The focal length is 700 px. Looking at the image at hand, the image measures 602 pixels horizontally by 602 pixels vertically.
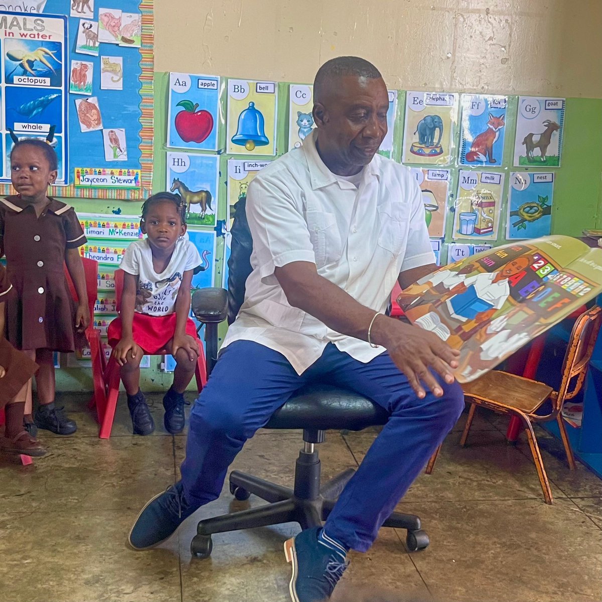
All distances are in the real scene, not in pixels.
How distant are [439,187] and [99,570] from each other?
7.36ft

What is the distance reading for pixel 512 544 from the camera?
2.11m

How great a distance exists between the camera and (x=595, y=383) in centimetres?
274

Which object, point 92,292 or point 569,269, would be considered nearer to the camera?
point 569,269

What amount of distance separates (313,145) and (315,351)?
0.57 m

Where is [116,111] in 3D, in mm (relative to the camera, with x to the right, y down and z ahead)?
(-803, -825, 3055)

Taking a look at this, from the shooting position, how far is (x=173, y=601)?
1750 millimetres

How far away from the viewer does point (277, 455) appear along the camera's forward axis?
2709 millimetres

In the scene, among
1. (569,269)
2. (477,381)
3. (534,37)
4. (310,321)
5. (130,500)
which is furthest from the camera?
(534,37)

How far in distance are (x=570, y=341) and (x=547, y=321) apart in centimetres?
116

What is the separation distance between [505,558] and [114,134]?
229 cm

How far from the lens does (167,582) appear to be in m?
1.83

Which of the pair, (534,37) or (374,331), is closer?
(374,331)

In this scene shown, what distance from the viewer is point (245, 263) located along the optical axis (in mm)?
2076

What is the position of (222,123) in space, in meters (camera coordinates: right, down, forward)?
(-0.35, -0.79, 3.12)

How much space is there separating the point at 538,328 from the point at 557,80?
2.35 meters

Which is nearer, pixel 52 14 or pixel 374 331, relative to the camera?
pixel 374 331

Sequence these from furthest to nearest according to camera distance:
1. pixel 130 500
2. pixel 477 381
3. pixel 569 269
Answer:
1. pixel 477 381
2. pixel 130 500
3. pixel 569 269

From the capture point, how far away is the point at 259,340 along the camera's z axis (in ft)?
6.09

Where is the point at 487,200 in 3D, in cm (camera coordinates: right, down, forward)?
(88, -47, 332)

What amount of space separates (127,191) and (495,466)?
1930 mm

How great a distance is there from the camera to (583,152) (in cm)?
334

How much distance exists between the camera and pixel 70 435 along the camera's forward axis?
2824 mm
